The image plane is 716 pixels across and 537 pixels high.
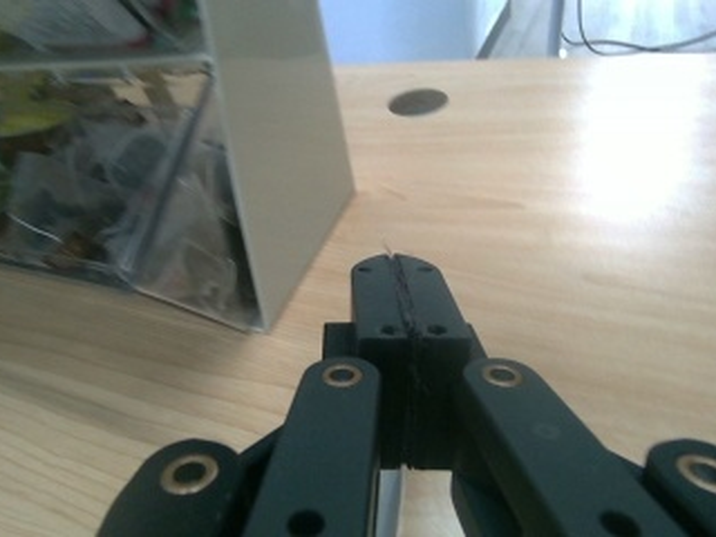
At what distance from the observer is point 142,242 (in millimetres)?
175

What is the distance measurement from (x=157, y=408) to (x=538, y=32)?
2.27 meters

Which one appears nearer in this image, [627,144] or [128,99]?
[128,99]

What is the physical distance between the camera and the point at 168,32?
182 millimetres

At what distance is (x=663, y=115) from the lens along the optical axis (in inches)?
13.01

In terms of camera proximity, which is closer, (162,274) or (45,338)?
(162,274)

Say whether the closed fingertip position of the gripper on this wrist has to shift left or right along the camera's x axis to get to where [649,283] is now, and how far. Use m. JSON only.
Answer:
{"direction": "right", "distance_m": 0.131}

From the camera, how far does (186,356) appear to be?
248 mm

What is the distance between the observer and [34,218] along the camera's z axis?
0.712 ft

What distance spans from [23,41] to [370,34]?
1.74 metres

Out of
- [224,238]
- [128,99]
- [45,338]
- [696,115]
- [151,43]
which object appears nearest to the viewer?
[151,43]

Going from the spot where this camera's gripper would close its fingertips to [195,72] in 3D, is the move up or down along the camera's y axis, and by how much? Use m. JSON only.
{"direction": "up", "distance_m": 0.084}

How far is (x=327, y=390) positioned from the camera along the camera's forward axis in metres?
0.07

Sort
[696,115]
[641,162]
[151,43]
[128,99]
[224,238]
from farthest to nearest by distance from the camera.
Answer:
[696,115] > [641,162] > [128,99] > [224,238] > [151,43]

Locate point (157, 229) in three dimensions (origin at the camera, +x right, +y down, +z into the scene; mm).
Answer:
(-74, -15, 179)

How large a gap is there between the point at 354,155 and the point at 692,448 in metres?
0.33

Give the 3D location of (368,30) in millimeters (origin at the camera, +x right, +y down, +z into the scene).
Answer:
(36, -867, 1764)

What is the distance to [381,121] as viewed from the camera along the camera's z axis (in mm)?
394

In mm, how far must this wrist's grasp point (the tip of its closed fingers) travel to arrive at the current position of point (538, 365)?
125

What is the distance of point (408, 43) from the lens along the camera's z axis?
5.750ft

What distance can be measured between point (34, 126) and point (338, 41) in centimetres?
175.4

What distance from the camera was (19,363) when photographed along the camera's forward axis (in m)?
0.27

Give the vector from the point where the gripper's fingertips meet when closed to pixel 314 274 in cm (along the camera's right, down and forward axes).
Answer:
(-3.2, -0.3, 16.4)

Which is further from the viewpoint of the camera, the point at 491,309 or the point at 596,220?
the point at 596,220

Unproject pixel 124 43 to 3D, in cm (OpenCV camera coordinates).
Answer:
(-9.3, -9.0, 19.1)

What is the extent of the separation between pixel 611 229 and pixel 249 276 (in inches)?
7.56

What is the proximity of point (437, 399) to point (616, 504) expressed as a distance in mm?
34
